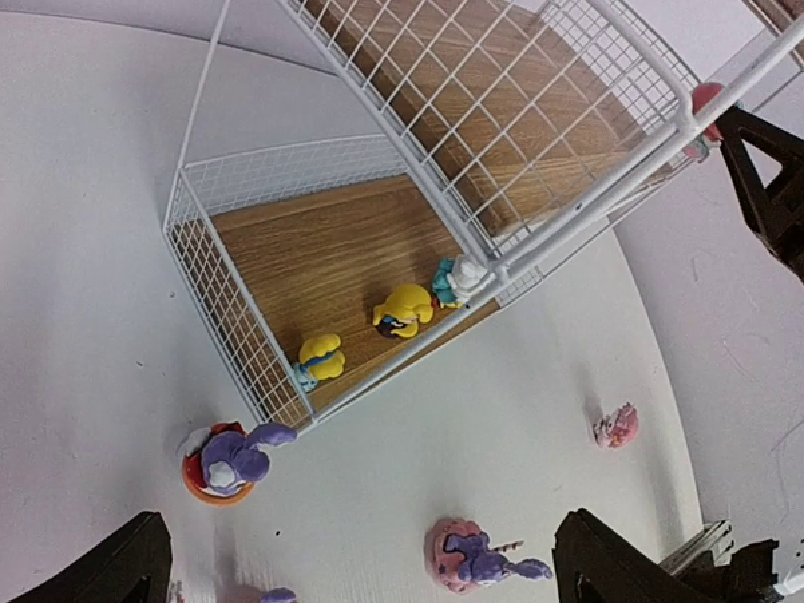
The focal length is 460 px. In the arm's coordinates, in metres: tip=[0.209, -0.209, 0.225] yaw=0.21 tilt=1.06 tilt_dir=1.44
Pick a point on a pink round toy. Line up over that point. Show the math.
Pink round toy: at (464, 564)
Where the gripper would land: (193, 537)
Error right in the picture ≈ 0.196 m
Error up in the picture ≈ -0.016 m
Picture right, in the arm's axes = (cos(yaw), sin(yaw)) = (cos(0.21), sin(0.21)) = (0.978, 0.208)
Picture up, in the arm's axes = (-sin(yaw), cos(yaw)) = (-0.208, 0.978)
Move = error right × picture right + error up × picture up = 0.196 × (0.978, 0.208) + (-0.016) × (-0.208, 0.978) = (0.195, 0.025) m
Goal = tip + move = (0.209, -0.209) + (0.195, 0.025) = (0.404, -0.184) m
Length of the move = √(0.195² + 0.025²) = 0.197 m
Lined up already (within 0.02 m)? 0.197 ≥ 0.02, so no
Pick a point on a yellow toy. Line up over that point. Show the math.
Yellow toy: at (408, 308)
Where the gripper would land: (193, 537)
Error right in the picture ≈ 0.131 m
Error up in the picture ≈ 0.180 m
Picture right, in the arm's axes = (cos(yaw), sin(yaw)) = (cos(0.21), sin(0.21)) = (0.978, 0.208)
Picture up, in the arm's axes = (-sin(yaw), cos(yaw)) = (-0.208, 0.978)
Move = error right × picture right + error up × picture up = 0.131 × (0.978, 0.208) + 0.180 × (-0.208, 0.978) = (0.091, 0.203) m
Goal = tip + move = (0.209, -0.209) + (0.091, 0.203) = (0.300, -0.006) m
Length of the move = √(0.091² + 0.203²) = 0.222 m
Lined up already (within 0.02 m)? 0.222 ≥ 0.02, so no
